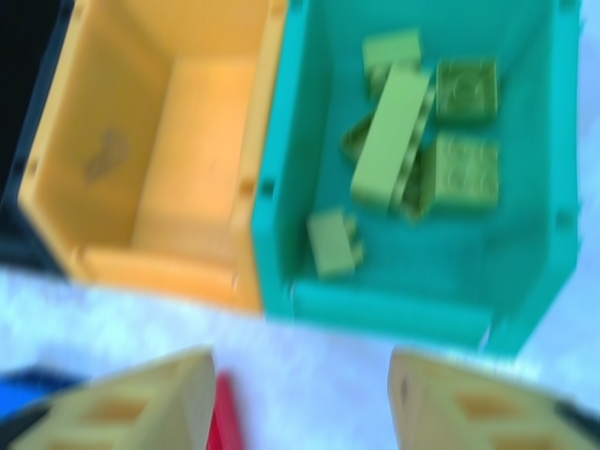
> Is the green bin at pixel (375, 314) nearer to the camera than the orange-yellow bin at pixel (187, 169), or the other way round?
The green bin.
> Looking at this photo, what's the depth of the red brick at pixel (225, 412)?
204 mm.
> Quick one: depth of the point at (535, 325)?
151 mm.
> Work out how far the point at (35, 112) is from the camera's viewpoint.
189 mm.
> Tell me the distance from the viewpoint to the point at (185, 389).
71 mm.
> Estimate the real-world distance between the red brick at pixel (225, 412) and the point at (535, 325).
161 mm.
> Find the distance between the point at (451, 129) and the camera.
217 mm.
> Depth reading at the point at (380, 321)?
176 mm.
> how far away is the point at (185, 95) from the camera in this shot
263 mm.
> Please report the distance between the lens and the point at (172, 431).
65 mm.
